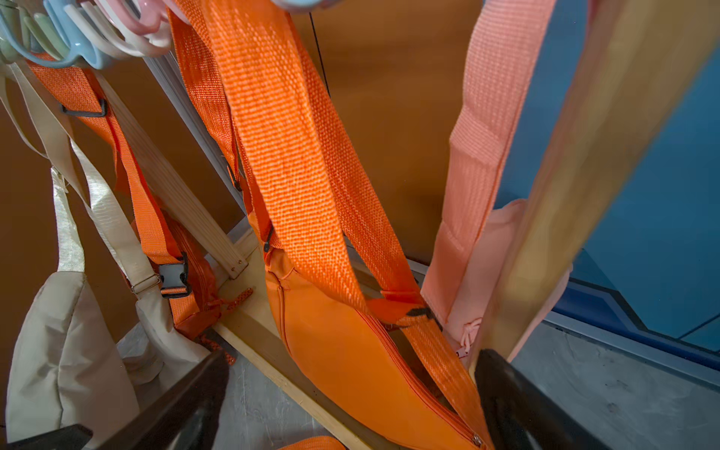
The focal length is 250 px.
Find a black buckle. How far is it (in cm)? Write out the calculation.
Location: (173, 272)
Opposite edges: (160, 278), (187, 273)
Span in pixels = √((187 − 160)² + (278 − 273)²) = 27 px
Physical span ≈ 4.1 cm
Depth = focal length × physical span ÷ span in pixels = 250 × 4.1 ÷ 27 = 38.0 cm
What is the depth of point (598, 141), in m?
0.065
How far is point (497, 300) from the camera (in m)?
0.129
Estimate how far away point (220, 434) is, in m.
0.407
